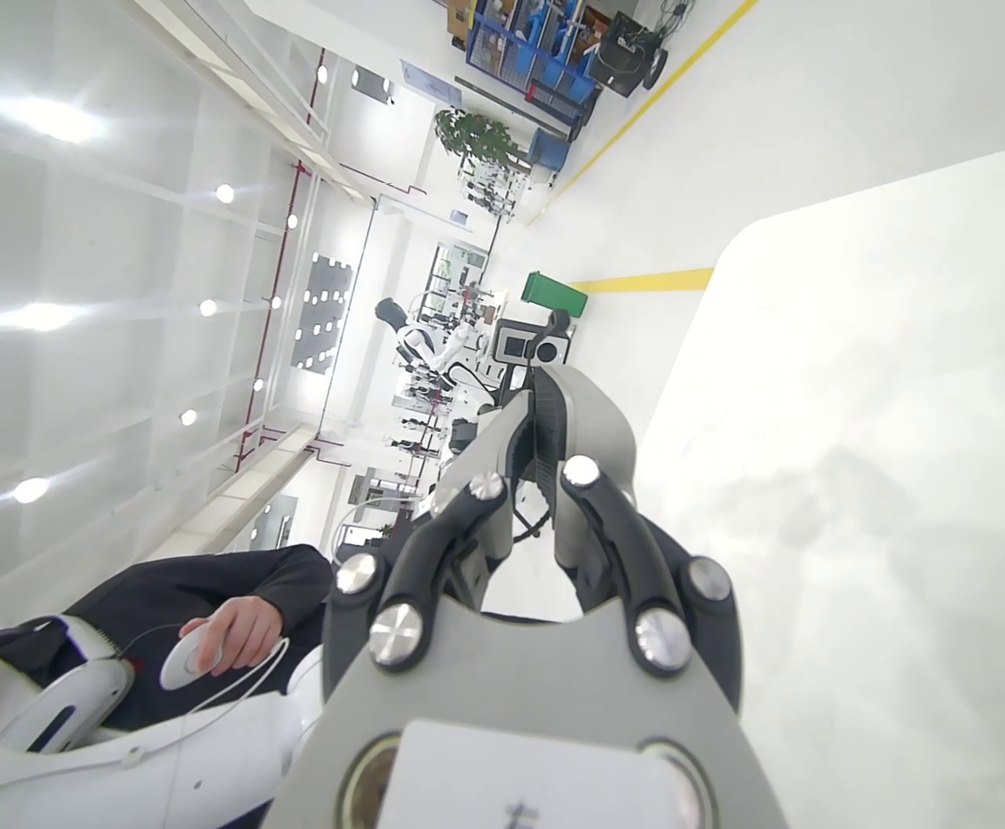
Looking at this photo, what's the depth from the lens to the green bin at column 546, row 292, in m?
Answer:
2.650 meters
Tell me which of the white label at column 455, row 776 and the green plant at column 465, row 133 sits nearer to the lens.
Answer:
The white label
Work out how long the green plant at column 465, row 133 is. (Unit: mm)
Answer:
1220 millimeters
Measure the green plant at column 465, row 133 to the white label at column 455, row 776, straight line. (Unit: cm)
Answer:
624.7 centimeters
